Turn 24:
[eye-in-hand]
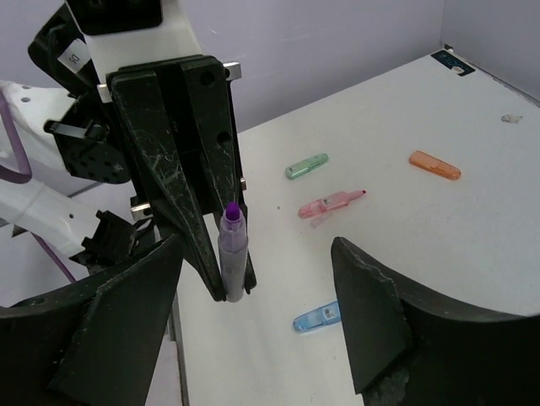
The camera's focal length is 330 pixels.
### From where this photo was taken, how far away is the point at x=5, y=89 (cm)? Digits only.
29.7

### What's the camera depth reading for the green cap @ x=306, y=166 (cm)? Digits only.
62.0

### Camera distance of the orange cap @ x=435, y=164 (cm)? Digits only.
54.8

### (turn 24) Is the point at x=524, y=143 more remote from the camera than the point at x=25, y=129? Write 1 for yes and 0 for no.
1

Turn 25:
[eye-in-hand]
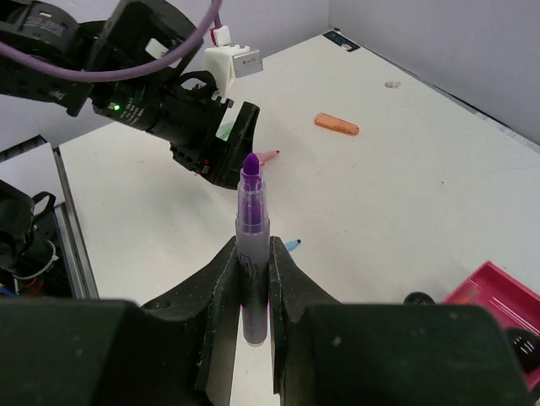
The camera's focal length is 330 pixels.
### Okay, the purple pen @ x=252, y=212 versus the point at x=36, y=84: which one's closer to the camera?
purple pen @ x=252, y=212

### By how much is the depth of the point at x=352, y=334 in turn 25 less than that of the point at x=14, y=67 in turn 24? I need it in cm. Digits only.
54.5

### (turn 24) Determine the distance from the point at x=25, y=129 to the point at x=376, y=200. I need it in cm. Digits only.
47.6

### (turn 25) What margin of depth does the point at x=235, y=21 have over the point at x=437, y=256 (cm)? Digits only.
29.0

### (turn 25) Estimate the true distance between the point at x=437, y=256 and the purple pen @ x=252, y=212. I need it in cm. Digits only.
42.4

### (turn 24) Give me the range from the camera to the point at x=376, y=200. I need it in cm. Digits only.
55.0

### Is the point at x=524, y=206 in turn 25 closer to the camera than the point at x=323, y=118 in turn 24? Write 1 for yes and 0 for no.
1

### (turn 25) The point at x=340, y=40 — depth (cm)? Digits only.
80.1

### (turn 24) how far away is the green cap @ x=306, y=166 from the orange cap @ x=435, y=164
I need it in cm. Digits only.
21.9

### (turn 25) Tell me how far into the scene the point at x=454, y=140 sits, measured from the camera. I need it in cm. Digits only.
56.9

